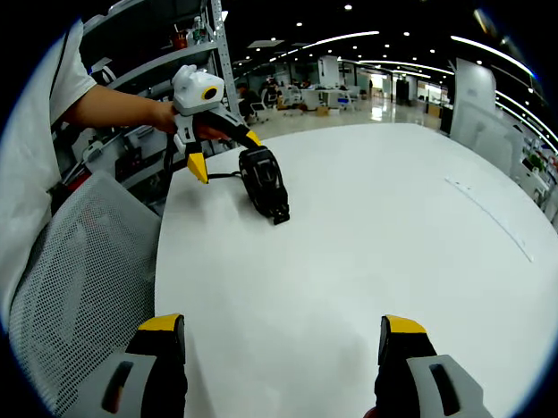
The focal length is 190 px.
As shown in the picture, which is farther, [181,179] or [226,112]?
[181,179]

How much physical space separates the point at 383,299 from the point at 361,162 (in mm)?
312

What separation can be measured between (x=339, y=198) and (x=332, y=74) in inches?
225.47

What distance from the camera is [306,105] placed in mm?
4361

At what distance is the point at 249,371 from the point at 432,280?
0.19m

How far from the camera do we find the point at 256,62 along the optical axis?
4.40 metres

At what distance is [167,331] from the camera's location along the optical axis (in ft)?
0.24

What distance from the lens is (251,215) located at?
0.920 feet

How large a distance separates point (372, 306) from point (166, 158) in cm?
121.8

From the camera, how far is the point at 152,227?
29.9 cm

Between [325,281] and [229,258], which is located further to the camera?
[229,258]

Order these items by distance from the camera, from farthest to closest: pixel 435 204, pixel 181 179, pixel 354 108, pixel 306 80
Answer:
pixel 306 80 → pixel 354 108 → pixel 181 179 → pixel 435 204

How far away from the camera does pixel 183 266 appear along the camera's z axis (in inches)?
8.37

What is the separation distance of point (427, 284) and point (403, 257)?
0.138 ft

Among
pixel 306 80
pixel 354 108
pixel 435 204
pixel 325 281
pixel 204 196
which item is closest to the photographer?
pixel 325 281

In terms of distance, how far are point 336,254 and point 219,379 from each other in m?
0.17

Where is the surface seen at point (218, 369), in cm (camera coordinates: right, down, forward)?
(-5.2, 13.2, 10.9)

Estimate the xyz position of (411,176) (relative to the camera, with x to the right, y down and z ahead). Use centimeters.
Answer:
(25.9, -6.9, 30.3)

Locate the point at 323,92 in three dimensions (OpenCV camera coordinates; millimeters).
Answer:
(1083, -2970, 4045)

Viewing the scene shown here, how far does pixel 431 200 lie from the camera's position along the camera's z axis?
23.4 centimetres

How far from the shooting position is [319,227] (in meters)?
0.24

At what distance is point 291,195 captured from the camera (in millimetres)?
310

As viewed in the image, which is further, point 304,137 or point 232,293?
point 304,137
